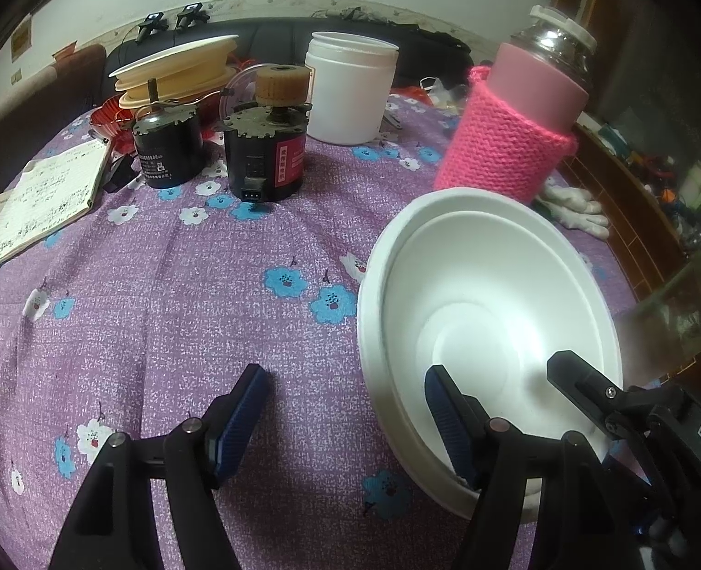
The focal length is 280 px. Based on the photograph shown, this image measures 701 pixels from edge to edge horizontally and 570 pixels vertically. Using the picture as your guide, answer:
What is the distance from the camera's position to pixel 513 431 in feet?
0.21

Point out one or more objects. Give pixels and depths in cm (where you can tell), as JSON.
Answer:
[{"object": "white foam bowl", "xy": [487, 295], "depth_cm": 15.4}, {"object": "open notebook", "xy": [41, 204]}, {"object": "purple flowered tablecloth", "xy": [165, 295], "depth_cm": 12.7}, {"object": "white plastic jar", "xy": [349, 92], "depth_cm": 20.1}, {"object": "pink knitted sleeve", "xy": [509, 139], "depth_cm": 13.6}]

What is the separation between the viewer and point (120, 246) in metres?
0.14

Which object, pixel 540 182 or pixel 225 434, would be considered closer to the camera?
pixel 225 434

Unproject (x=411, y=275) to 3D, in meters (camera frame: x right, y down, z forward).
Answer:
(0.027, -0.004, 0.124)

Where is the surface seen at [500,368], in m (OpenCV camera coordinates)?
(0.084, 0.046, 0.138)

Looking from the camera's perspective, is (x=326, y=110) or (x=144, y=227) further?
(x=326, y=110)

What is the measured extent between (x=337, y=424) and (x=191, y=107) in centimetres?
23.6

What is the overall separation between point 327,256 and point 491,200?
94 millimetres

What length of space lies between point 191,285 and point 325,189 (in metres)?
0.12

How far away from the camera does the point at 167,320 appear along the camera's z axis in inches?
4.75

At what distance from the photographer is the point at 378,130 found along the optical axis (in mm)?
261

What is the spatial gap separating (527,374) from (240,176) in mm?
214

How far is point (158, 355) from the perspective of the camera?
0.11 meters

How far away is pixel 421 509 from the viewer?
92 millimetres

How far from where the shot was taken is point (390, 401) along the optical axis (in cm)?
7.5

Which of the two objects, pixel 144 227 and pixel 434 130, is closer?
pixel 144 227

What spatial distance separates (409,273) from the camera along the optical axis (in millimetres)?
122
